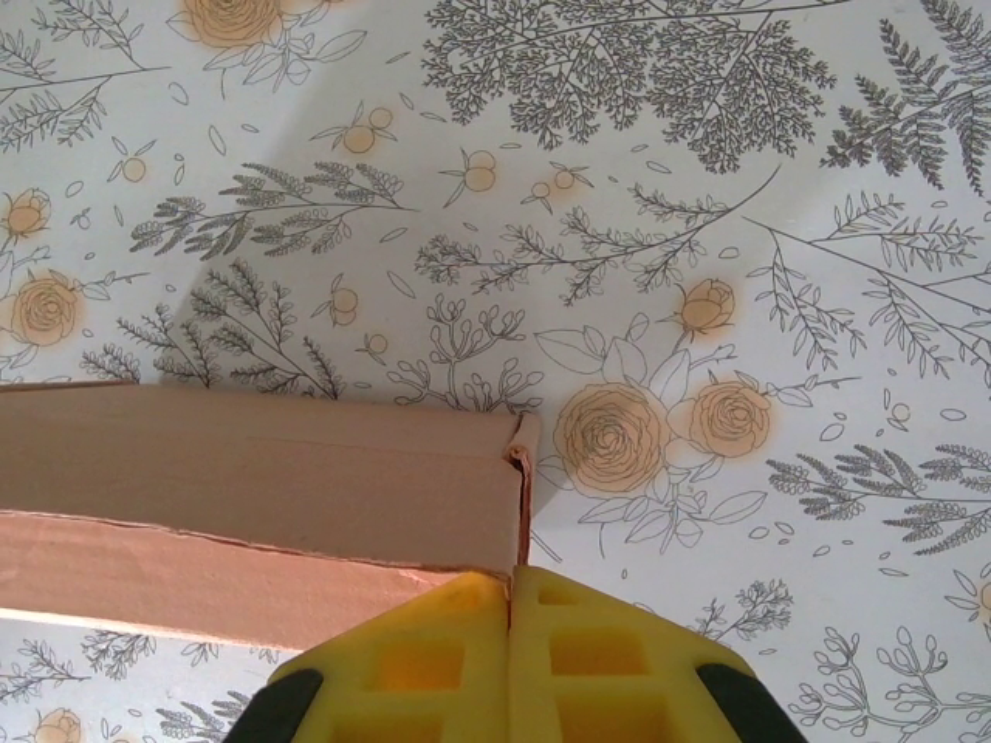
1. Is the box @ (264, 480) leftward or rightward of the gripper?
left
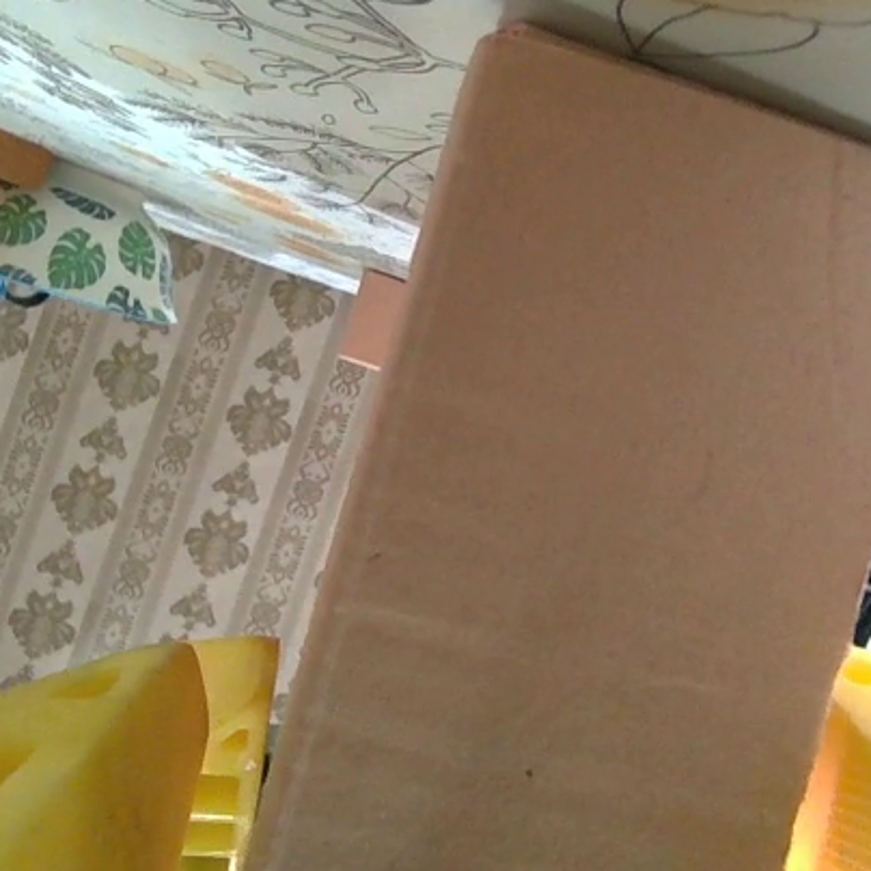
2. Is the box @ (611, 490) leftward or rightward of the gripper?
right
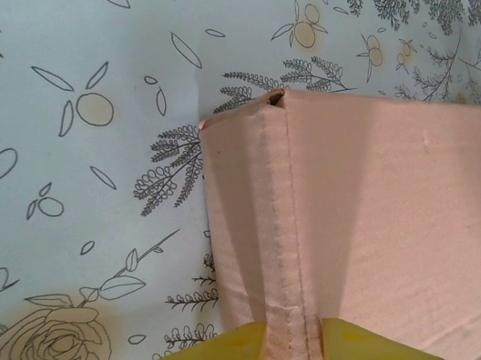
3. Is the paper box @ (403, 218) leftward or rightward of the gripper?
right
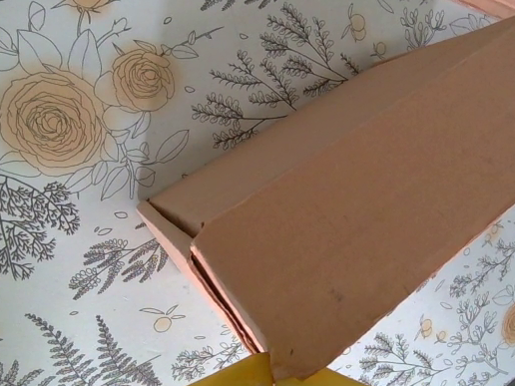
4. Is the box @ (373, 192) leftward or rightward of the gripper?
right
